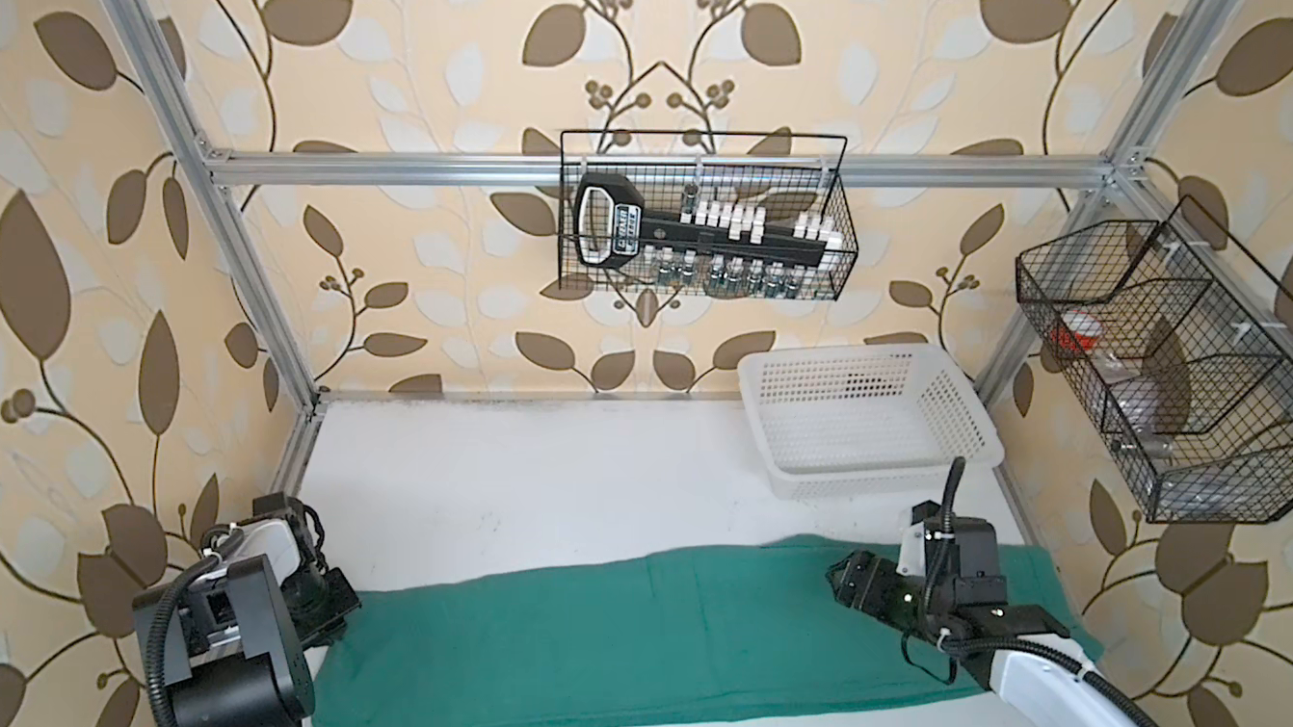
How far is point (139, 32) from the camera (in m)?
0.800
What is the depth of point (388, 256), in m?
1.053
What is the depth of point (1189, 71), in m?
0.825
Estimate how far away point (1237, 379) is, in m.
0.729
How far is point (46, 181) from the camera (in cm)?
69.9
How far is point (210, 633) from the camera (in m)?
0.540
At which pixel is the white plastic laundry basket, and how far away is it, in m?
(884, 418), 1.198 m
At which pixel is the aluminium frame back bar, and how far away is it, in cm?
(226, 169), 92.7 cm
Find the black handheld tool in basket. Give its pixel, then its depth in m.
(614, 224), 0.861 m
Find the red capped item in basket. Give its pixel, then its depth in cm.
(1077, 325), 89.0 cm
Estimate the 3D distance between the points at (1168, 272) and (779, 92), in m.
0.499
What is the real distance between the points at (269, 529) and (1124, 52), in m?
1.099
